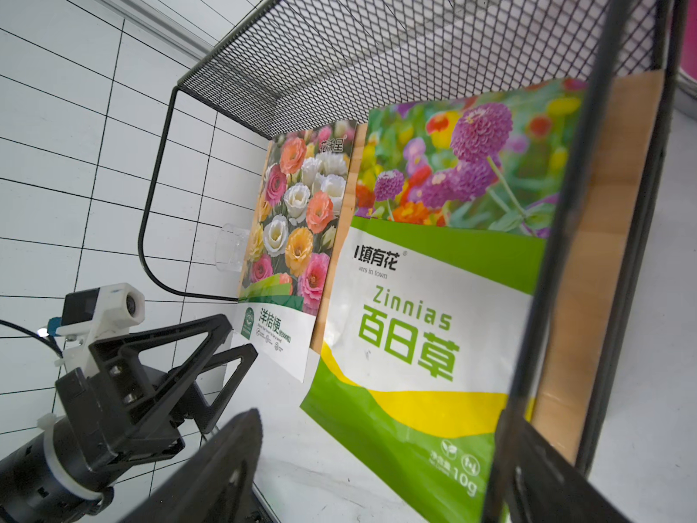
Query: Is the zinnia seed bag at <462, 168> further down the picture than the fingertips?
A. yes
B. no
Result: B
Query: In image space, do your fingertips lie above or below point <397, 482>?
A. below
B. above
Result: B
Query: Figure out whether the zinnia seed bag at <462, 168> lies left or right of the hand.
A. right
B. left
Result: A
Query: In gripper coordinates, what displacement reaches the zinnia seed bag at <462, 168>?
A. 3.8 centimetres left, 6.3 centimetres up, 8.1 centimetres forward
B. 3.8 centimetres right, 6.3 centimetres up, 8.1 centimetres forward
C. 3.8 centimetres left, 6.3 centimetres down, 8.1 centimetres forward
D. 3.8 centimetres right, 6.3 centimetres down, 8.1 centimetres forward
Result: B
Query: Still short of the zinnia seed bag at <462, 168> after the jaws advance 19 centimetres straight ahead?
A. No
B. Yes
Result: A
